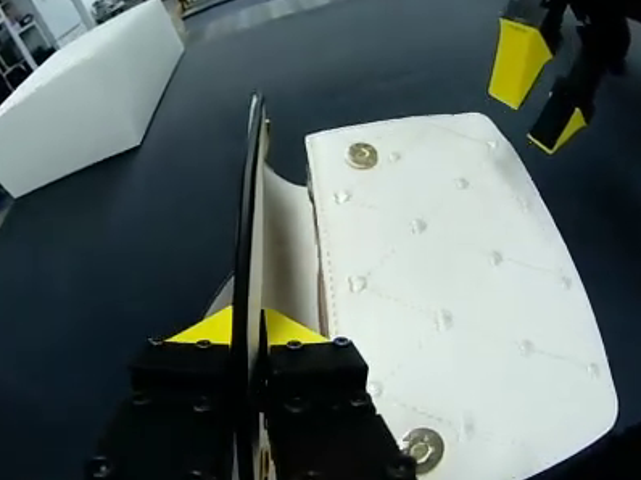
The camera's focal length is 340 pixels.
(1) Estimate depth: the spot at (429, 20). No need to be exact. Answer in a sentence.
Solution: That's 45 cm.
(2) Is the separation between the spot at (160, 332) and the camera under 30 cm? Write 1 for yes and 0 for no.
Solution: 1
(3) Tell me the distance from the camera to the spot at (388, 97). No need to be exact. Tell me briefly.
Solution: Roughly 35 cm.
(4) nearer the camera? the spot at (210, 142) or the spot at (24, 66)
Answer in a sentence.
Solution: The spot at (210, 142) is closest.
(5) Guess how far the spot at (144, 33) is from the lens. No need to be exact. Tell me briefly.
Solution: About 45 cm.
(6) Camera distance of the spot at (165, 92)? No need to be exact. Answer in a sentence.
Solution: The spot at (165, 92) sits about 51 cm away.
